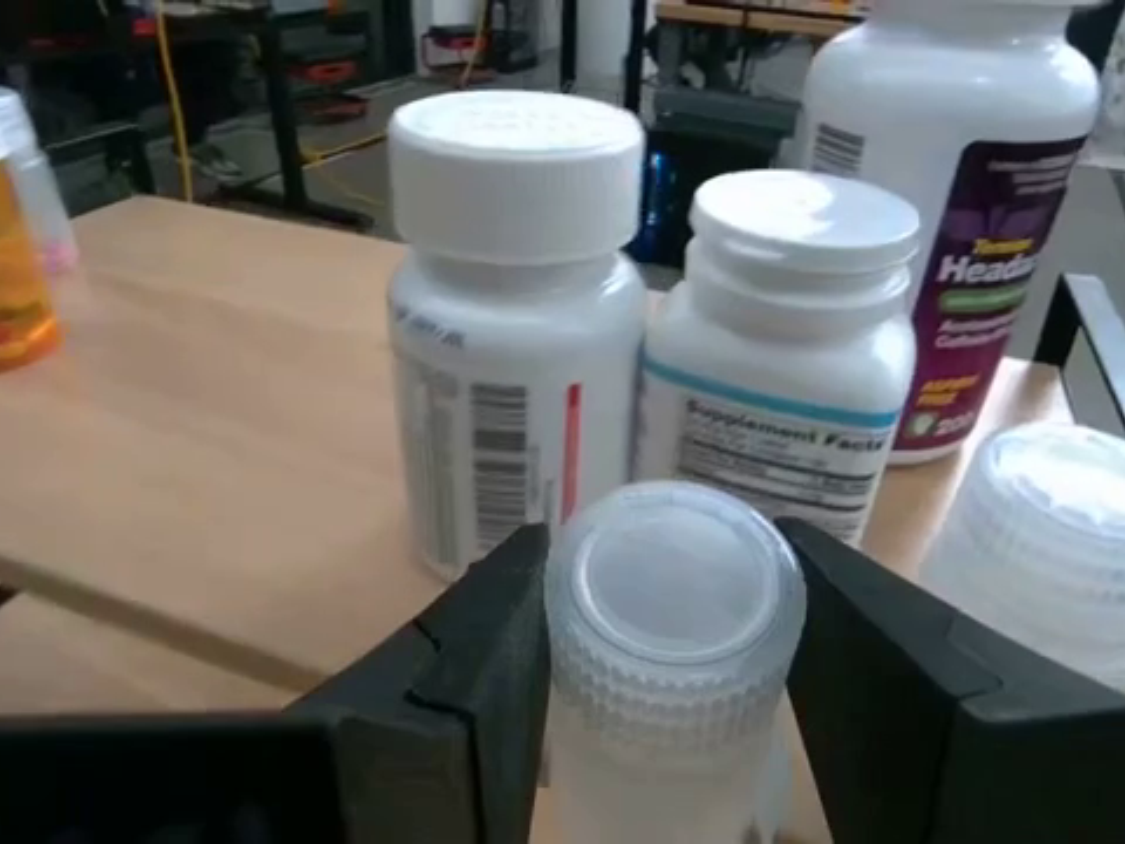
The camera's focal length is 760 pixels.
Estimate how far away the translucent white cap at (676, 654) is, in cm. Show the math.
True size ≈ 3.2 cm
Edge pixels: (676, 484), (676, 749)
Size in pixels = 749 - 484 = 265 px
Distance from the camera = focal length × true size / size in pixels = 760 × 3.2 / 265 = 9.2 cm
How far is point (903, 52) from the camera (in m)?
0.16
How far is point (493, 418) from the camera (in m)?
0.13
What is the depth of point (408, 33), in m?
4.16
